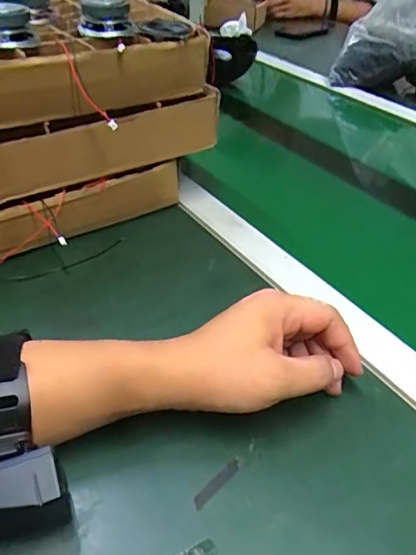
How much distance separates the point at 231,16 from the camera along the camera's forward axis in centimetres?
110.9

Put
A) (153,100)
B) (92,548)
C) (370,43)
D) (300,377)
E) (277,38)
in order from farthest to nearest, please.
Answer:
1. (277,38)
2. (370,43)
3. (153,100)
4. (300,377)
5. (92,548)

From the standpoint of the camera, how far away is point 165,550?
27.4 cm

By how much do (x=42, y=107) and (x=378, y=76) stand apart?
650 mm

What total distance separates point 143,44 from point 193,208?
0.18 metres

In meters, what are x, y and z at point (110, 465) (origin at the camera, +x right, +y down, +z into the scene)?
(-0.062, 0.119, 0.320)

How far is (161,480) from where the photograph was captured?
0.31m

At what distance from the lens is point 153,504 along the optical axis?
0.30 meters

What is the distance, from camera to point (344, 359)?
348 millimetres

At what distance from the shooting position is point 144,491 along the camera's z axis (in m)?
0.30

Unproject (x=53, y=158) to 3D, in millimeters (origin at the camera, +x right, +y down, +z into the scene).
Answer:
(-133, -103, 443)

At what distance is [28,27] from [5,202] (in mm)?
142

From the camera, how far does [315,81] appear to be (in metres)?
0.89

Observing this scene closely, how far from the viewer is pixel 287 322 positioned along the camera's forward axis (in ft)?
1.08

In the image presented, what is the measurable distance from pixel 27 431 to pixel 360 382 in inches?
8.82

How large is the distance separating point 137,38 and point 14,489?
37.2cm

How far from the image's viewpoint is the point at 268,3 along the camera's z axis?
121.7 centimetres

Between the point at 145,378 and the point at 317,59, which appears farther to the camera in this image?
the point at 317,59

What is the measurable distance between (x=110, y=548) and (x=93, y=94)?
352mm

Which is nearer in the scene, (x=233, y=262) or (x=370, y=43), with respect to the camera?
(x=233, y=262)

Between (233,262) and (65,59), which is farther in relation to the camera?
(233,262)

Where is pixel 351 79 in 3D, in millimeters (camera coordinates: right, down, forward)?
(246, -339, 884)

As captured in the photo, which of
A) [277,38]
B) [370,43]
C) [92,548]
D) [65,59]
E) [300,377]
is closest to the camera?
[92,548]
